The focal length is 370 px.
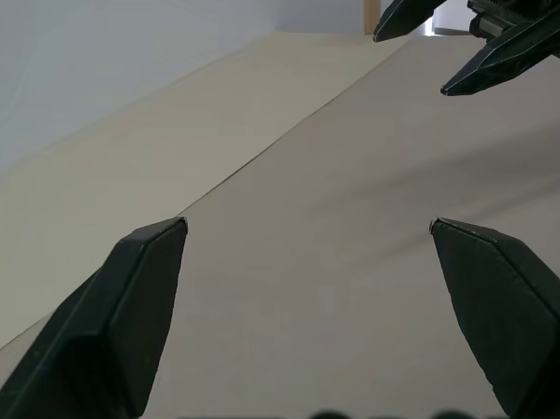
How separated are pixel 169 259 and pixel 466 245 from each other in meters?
0.07

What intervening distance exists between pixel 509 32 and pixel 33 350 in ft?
0.75

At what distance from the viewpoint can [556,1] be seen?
0.19m

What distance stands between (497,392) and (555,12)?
0.640ft

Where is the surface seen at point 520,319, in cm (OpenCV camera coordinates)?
(4.5, 2.1, 6.9)

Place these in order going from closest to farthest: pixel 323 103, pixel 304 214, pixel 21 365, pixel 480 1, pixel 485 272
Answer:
pixel 21 365
pixel 485 272
pixel 480 1
pixel 304 214
pixel 323 103

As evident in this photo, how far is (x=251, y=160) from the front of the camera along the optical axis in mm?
459

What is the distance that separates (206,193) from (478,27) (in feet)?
0.95

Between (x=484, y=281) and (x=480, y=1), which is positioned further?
(x=480, y=1)

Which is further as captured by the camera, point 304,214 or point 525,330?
point 304,214

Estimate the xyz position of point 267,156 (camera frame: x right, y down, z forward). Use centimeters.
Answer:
(-1.6, -6.8, 46.9)

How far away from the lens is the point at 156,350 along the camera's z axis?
76 millimetres

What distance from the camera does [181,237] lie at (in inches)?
3.91

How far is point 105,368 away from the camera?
0.06m

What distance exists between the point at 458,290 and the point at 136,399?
77 mm

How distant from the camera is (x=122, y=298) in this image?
63 mm

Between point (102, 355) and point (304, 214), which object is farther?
point (304, 214)

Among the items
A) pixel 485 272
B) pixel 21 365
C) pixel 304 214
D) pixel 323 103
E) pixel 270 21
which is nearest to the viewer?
pixel 21 365

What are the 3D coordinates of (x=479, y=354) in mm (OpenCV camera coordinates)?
(44, 32, 82)

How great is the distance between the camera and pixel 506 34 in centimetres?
18.5

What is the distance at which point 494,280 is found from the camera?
7.7cm

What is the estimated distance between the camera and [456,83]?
0.19 metres
